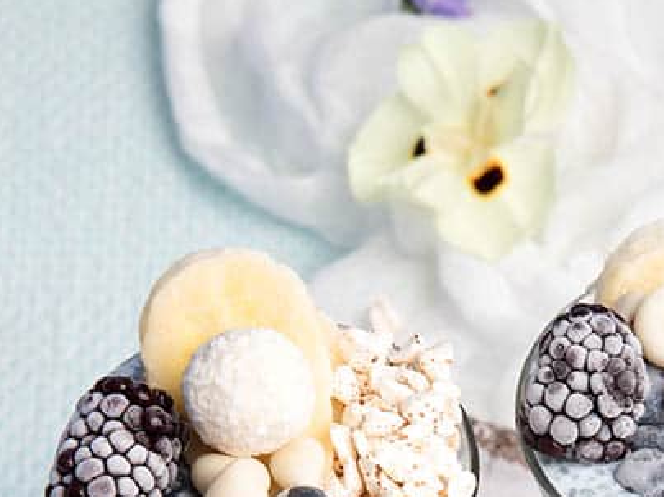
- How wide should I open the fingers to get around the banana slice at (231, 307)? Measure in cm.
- It's about 3.6 centimetres across.
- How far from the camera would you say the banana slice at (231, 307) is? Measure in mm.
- Approximately 584 millimetres.
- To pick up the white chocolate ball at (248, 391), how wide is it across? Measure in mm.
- Approximately 24 millimetres.
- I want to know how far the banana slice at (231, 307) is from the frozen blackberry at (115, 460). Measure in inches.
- The distance is about 1.6 inches.
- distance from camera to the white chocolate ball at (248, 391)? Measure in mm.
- Close to 562 millimetres.
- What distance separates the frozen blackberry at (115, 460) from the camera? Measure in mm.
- 560 millimetres.
